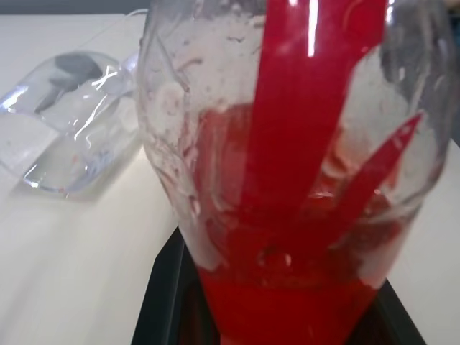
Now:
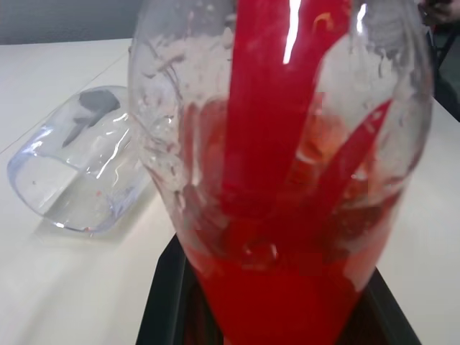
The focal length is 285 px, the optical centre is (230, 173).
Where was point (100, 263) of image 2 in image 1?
[74, 221]
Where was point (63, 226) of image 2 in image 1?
[38, 185]
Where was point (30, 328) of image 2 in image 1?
[0, 277]
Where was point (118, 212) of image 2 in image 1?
[92, 173]
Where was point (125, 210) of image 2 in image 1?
[100, 172]
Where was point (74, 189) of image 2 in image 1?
[50, 150]
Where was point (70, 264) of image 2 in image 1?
[42, 221]
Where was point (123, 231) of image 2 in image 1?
[98, 192]
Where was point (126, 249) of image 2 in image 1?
[100, 209]
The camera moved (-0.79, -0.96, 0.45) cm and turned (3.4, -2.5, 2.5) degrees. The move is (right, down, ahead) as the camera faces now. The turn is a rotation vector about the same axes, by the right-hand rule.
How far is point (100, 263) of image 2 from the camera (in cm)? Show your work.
Same point in image 1: (74, 221)
Lens distortion: small
With the camera's turn undone = (74, 221) rotated by (-3.4, 2.5, -2.5) degrees = (91, 244)
Disparity in y = 244 - 263 = -19 px
Pixels from centre = 244 - 173 = 71 px
Depth = (focal length × move down - pixels from centre × move ahead) / disparity = (285 × (-0.96) - 71 × 0.45) / (-19) = (-273.6 - 31.95) / (-19) = -305.55 / (-19) = 16.1 cm
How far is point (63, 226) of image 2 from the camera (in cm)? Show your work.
Same point in image 1: (38, 185)
Lens distortion: small
With the camera's turn undone = (38, 185) rotated by (-3.4, 2.5, -2.5) degrees = (56, 209)
Disparity in y = 209 - 226 = -17 px
Pixels from centre = 209 - 173 = 36 px
Depth = (focal length × move down - pixels from centre × move ahead) / disparity = (285 × (-0.96) - 36 × 0.45) / (-17) = (-273.6 - 16.2) / (-17) = -289.8 / (-17) = 17.0 cm
